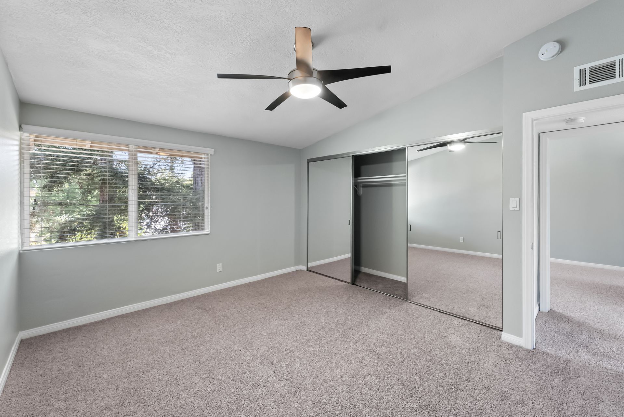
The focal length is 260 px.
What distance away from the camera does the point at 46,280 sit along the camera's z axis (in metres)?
2.64

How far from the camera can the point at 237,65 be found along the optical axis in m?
2.28

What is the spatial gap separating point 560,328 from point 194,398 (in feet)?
11.7

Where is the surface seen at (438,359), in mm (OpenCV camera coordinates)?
(1076, 1287, 2180)

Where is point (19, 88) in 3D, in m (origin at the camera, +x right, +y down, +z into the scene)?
(-2.64, -1.08, 2.31)

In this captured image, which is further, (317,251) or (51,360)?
(317,251)

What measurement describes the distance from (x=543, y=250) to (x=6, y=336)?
5253 mm

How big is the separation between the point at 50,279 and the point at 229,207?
6.95 feet

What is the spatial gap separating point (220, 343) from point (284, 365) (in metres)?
0.74

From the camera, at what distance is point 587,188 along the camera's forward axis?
4.66 metres

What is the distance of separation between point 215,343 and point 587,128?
4270mm

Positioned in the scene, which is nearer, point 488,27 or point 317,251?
point 488,27

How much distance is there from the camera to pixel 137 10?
1.61 meters

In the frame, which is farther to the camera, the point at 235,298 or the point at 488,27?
the point at 235,298

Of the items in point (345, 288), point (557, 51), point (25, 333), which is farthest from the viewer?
point (345, 288)

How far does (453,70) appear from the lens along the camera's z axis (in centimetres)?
281

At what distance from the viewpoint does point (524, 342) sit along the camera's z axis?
235 centimetres

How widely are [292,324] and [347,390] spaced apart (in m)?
1.10

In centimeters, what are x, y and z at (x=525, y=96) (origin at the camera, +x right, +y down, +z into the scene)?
(195, -102, 234)

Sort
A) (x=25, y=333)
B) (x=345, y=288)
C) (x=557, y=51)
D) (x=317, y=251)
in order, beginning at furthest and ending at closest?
(x=317, y=251), (x=345, y=288), (x=25, y=333), (x=557, y=51)

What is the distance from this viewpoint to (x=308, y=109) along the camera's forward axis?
3.32m

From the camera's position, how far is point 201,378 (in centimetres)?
198

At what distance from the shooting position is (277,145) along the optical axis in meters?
4.63
